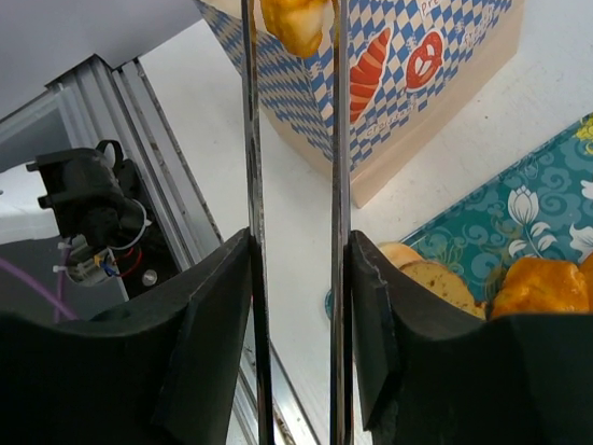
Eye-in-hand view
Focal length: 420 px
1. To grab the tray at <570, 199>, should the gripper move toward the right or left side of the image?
Right
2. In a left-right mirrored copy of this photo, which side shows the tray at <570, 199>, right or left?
Left
